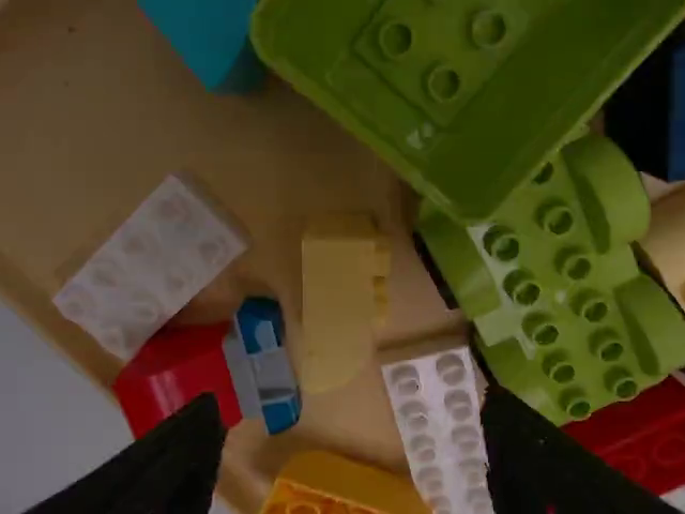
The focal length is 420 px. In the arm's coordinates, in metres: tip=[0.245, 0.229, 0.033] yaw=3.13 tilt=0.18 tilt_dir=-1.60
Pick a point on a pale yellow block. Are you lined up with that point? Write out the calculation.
Pale yellow block: at (336, 306)
Where the gripper would land: (353, 352)
Gap right in the image ≈ -0.005 m
Gap up in the image ≈ 0.015 m
Image right, in the arm's axes = (cos(yaw), sin(yaw)) = (cos(3.13), sin(3.13)) = (-1.000, 0.012)
Image up, in the arm's axes = (-sin(yaw), cos(yaw)) = (-0.012, -1.000)
Move = gap right × image right + gap up × image up = -0.005 × (-1.000, 0.012) + 0.015 × (-0.012, -1.000) = (0.005, -0.015) m
Target = tip + move = (0.245, 0.229) + (0.005, -0.015) = (0.250, 0.214) m
Length of the move = √(0.005² + (-0.015)²) = 0.016 m
Lined up (within 0.02 m)? 0.016 < 0.02, so yes
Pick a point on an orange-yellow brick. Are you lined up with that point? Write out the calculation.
Orange-yellow brick: at (321, 495)
Where the gripper would land: (353, 352)
Gap right in the image ≈ -0.012 m
Gap up in the image ≈ -0.066 m
Image right, in the arm's axes = (cos(yaw), sin(yaw)) = (cos(3.13), sin(3.13)) = (-1.000, 0.012)
Image up, in the arm's axes = (-sin(yaw), cos(yaw)) = (-0.012, -1.000)
Move = gap right × image right + gap up × image up = -0.012 × (-1.000, 0.012) + (-0.066) × (-0.012, -1.000) = (0.013, 0.066) m
Target = tip + move = (0.245, 0.229) + (0.013, 0.066) = (0.258, 0.295) m
Length of the move = √(0.013² + 0.066²) = 0.067 m
Lined up (within 0.02 m)? 0.067 ≥ 0.02, so no
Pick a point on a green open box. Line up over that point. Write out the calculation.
Green open box: at (440, 97)
Where the gripper would land: (353, 352)
Gap right in the image ≈ 0.022 m
Gap up in the image ≈ 0.070 m
Image right, in the arm's axes = (cos(yaw), sin(yaw)) = (cos(3.13), sin(3.13)) = (-1.000, 0.012)
Image up, in the arm's axes = (-sin(yaw), cos(yaw)) = (-0.012, -1.000)
Move = gap right × image right + gap up × image up = 0.022 × (-1.000, 0.012) + 0.070 × (-0.012, -1.000) = (-0.023, -0.070) m
Target = tip + move = (0.245, 0.229) + (-0.023, -0.070) = (0.222, 0.159) m
Length of the move = √((-0.023)² + (-0.070)²) = 0.074 m
Already lined up (within 0.02 m)? 0.074 ≥ 0.02, so no
